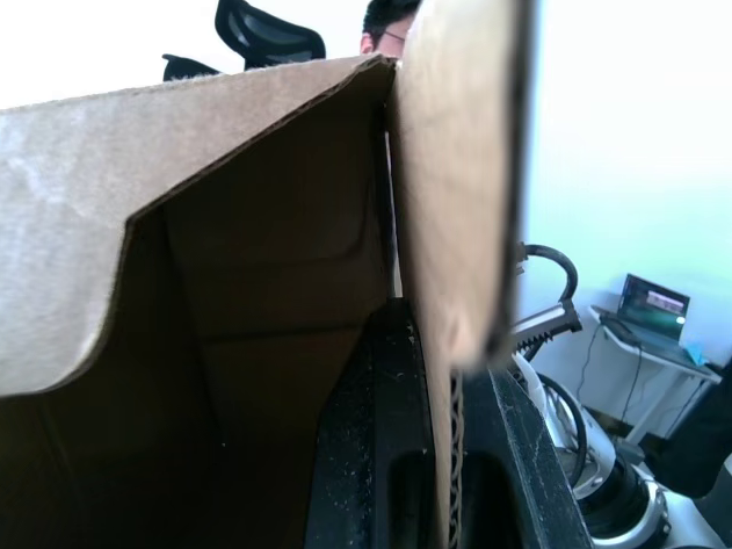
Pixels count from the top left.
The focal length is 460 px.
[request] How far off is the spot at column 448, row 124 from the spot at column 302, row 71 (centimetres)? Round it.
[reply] 2 cm.
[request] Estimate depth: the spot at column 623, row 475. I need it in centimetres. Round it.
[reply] 29 cm.
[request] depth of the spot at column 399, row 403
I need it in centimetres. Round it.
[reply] 7 cm.
